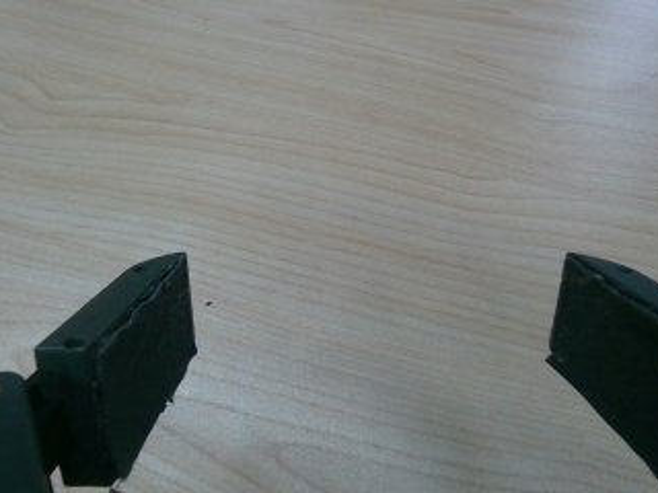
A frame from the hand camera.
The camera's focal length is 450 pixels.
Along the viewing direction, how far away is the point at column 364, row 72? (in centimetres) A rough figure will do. approx. 24 cm
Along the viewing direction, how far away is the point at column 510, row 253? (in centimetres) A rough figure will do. approx. 17 cm
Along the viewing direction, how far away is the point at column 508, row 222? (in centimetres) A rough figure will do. approx. 17 cm
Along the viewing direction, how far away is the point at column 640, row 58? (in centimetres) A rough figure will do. approx. 24 cm
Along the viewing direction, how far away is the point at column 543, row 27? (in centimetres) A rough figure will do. approx. 26 cm
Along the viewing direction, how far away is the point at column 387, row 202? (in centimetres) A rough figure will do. approx. 18 cm
